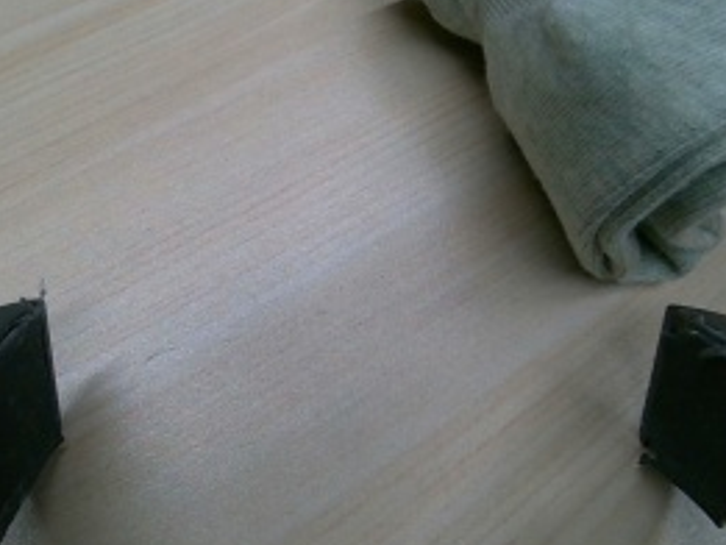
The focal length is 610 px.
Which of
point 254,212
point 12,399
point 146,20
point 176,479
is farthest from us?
point 146,20

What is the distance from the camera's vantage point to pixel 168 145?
0.394ft

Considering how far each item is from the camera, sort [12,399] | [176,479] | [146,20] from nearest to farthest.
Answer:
[12,399] → [176,479] → [146,20]

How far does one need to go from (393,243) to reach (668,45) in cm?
5.1

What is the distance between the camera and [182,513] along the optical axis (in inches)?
3.48

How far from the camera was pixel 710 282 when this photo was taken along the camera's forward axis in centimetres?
11.7

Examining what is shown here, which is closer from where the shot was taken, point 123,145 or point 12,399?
point 12,399

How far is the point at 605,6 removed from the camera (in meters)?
0.090

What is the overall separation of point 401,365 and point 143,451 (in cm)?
4.5

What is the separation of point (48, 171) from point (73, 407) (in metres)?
0.050

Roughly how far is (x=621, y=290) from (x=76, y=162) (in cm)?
10.7

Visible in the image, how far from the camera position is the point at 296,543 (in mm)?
88

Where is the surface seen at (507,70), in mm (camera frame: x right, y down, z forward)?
(24, -34, 106)

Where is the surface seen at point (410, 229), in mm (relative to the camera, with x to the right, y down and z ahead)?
(8, -8, 116)

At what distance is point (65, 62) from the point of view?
0.421 ft

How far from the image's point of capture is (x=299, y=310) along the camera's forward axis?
0.106 m

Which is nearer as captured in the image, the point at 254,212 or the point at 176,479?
the point at 176,479

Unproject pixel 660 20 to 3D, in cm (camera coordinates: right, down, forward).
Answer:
(4.0, -3.4, 8.7)

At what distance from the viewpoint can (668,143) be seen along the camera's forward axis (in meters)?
0.082

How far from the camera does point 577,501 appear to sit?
9.6cm

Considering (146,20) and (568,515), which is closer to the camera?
(568,515)

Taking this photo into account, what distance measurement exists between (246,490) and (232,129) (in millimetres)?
72

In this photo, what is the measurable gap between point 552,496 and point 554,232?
0.049 metres
